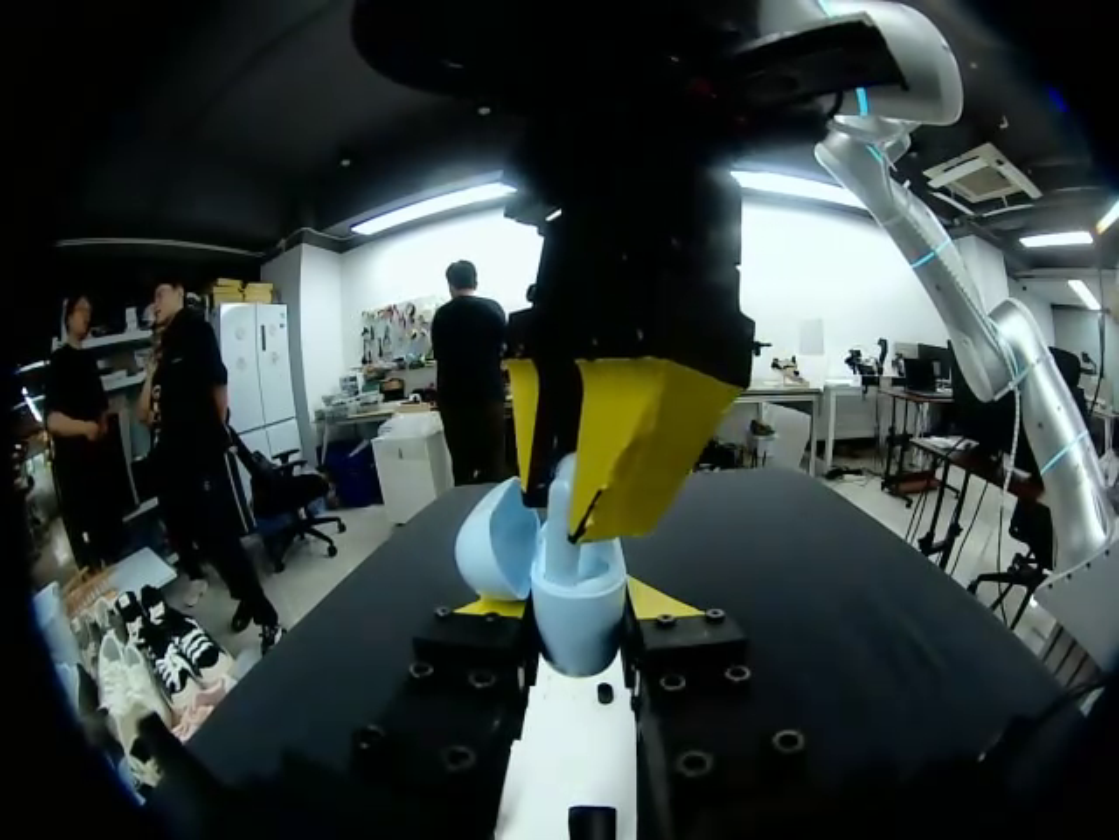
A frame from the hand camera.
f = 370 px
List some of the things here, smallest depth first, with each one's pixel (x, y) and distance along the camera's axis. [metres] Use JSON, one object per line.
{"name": "black office chair", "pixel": [278, 492], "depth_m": 1.714}
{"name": "blue bin", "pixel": [350, 464], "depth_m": 2.578}

